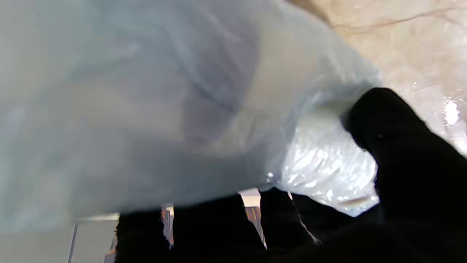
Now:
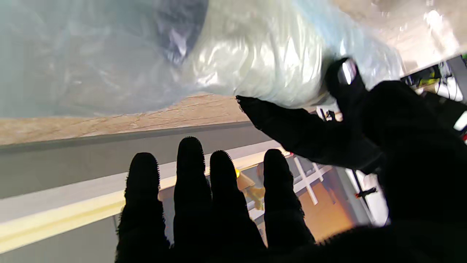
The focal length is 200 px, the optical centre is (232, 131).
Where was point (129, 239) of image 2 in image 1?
on the gripper
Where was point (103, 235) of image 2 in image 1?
[58, 241]
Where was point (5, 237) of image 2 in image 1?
out of view
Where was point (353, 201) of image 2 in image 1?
out of view
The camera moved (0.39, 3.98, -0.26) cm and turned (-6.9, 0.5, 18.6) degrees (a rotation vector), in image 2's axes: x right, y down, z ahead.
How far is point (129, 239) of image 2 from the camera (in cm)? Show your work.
Match in image 1: it moves with the camera, so can't triangulate
Estimated depth ≈ 7.7 cm
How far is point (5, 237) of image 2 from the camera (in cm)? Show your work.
Match in image 1: out of view, so can't triangulate
Estimated depth ≈ 26.3 cm
